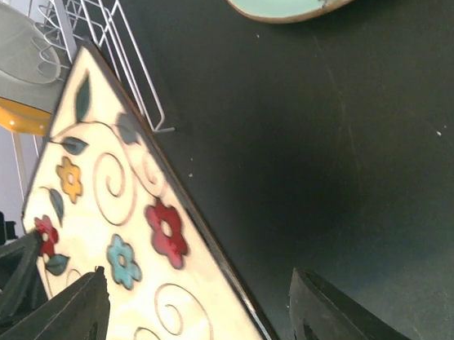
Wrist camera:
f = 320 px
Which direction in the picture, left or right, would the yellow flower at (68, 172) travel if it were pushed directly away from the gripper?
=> left
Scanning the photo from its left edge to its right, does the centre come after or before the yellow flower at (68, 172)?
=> after
